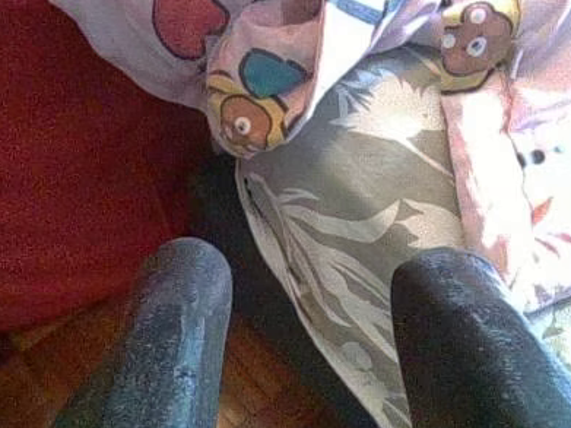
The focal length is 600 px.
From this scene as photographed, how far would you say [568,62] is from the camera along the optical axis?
382 millimetres

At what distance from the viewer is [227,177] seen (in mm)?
582

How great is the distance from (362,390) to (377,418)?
0.100ft

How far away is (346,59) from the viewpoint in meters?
0.380

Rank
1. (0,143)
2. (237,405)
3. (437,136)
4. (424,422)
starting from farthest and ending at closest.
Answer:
(237,405) > (0,143) > (437,136) > (424,422)

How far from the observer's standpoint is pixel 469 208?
374 mm

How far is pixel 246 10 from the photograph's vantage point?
41.3 cm

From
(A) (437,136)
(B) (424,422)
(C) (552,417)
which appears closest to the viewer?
(C) (552,417)

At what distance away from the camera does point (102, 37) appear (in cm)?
44.7

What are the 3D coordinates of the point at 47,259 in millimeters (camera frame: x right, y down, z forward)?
(-264, 50, 637)

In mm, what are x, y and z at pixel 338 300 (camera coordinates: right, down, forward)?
(42, 70, 475)

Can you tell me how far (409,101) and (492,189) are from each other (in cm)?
8.5

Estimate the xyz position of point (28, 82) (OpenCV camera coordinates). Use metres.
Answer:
(-0.211, -0.108, 0.478)

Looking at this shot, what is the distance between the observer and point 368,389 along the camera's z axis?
1.692ft

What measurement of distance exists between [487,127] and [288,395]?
0.454 m

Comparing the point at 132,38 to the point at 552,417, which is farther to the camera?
the point at 132,38

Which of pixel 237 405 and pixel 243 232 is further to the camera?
pixel 237 405

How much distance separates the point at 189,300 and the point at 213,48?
391 millimetres

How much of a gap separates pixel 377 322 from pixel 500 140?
167 millimetres

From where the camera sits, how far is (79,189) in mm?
593

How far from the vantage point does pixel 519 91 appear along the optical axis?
39.2cm

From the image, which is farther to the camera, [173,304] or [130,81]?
[130,81]
